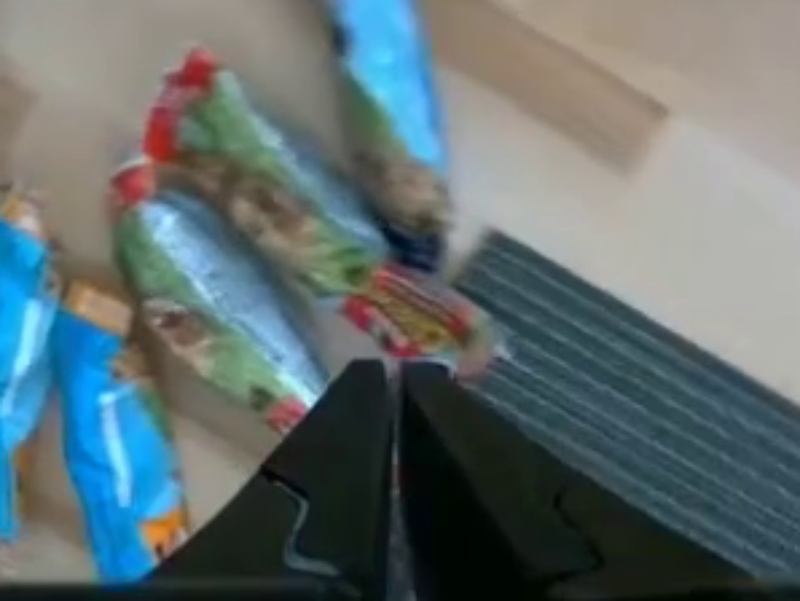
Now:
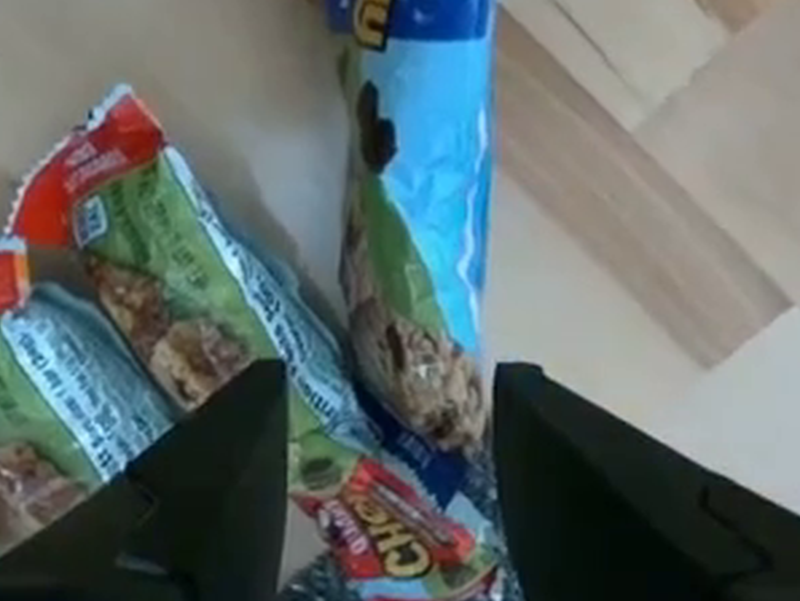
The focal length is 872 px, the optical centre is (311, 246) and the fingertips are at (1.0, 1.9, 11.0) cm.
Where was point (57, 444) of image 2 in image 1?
[186, 290]
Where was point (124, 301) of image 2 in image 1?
[211, 174]
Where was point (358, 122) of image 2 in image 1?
[329, 36]
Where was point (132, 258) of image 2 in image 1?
[212, 146]
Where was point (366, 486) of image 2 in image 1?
[390, 282]
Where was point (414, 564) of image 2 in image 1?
[441, 342]
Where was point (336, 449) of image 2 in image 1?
[368, 261]
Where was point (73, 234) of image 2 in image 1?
[176, 143]
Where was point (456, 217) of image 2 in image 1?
[395, 76]
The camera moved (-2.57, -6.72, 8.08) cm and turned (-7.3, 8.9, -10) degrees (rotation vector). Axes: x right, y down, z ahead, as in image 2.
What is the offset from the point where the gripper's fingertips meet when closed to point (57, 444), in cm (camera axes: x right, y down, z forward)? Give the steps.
In image 1: (186, 290)
Lens distortion: small
Corrected for the turn = (186, 290) rotated by (7.3, -8.9, 10) degrees = (47, 143)
Shift in y = 143 - 444 = -301 px
Pixels from centre = 143 - 246 = -103 px
Depth = (focal length * move down - pixels from centre * move ahead) / shift = (872 * (-6.72) - (-103) * 8.08) / (-301) = (-5859.84 - (-832.24)) / (-301) = -5027.6 / (-301) = 16.7 cm
Right of the camera = (x - centre x) * depth / focal length = (57 - 311) * 16.7 / 872 = -4.9 cm
Down from the camera = (y - centre y) * depth / focal length = (444 - 246) * 16.7 / 872 = 3.8 cm
From the fingertips = (right, down, depth) - fingertips = (-4.9, 3.8, 16.7) - (1.0, 1.9, 11.0) = (-5.9, 1.9, 5.7) cm
Is that point where the fingertips would close? no
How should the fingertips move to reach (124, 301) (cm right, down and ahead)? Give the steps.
In image 1: (211, 174)
Lens distortion: small
Corrected for the turn = (211, 174) rotated by (7.3, -8.9, 10) degrees = (92, 27)
Shift in y = 27 - 301 = -274 px
Pixels from centre = 27 - 246 = -219 px
Depth = (focal length * move down - pixels from centre * move ahead) / shift = (872 * (-6.72) - (-219) * 8.08) / (-274) = (-5859.84 - (-1769.52)) / (-274) = -4090.32 / (-274) = 14.9 cm
Right of the camera = (x - centre x) * depth / focal length = (124 - 311) * 14.9 / 872 = -3.2 cm
Down from the camera = (y - centre y) * depth / focal length = (301 - 246) * 14.9 / 872 = 0.9 cm
From the fingertips = (right, down, depth) - fingertips = (-3.2, 0.9, 14.9) - (1.0, 1.9, 11.0) = (-4.2, -1.0, 3.9) cm
Is that point where the fingertips would close? no
